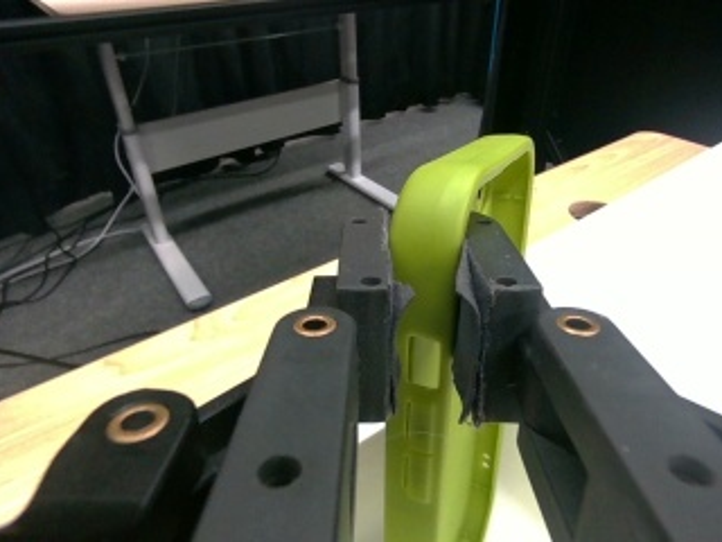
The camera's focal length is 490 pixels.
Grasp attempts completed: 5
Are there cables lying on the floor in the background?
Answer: Yes, there are cables.
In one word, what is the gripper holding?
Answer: Case
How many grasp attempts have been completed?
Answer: A total of 5 grasp attempts have been completed.
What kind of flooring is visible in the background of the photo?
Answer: The floor in the background is covered with dark grey carpet.
Judging from the image, how far is the spot at pixel (21,299) from the case located at (429,299) in meters?
Answer: 1.69 m
